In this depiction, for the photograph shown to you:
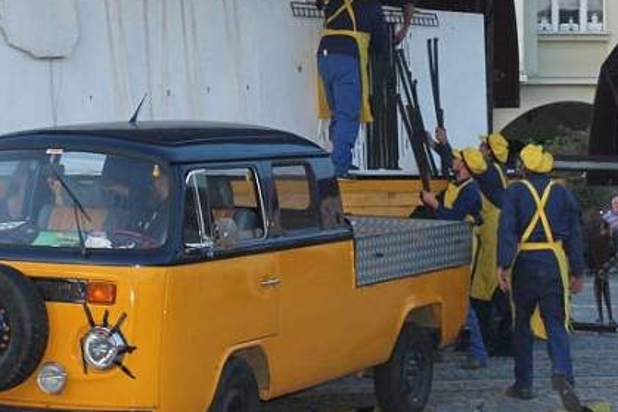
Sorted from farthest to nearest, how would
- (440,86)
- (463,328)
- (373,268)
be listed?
(440,86) → (463,328) → (373,268)

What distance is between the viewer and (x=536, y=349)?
48.3 ft

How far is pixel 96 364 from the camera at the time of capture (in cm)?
793

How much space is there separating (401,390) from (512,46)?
749cm

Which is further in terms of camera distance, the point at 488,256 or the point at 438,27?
the point at 438,27

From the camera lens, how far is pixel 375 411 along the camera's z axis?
1105cm

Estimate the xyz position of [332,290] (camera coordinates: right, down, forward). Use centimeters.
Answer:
(15, 52, 964)

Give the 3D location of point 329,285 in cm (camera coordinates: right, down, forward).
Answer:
(13, 49, 961)

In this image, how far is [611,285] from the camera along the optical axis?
76.0ft

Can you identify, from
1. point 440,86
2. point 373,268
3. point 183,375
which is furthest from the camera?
point 440,86

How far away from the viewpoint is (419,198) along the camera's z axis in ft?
46.9

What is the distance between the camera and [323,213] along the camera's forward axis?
9847 mm

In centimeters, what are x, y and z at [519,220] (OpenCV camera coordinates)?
(150, 11, 1107)

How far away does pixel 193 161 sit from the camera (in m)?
8.65

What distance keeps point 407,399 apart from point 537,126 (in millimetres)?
26380

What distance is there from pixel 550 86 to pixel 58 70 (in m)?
23.2

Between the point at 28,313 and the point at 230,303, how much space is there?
1147 mm

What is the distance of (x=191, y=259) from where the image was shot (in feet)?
26.9

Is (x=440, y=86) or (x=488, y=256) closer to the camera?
(x=488, y=256)

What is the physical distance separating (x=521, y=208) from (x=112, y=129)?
3.39 m

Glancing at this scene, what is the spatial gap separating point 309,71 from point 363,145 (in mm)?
951

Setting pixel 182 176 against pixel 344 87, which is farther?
pixel 344 87

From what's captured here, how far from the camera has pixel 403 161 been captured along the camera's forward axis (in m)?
15.5
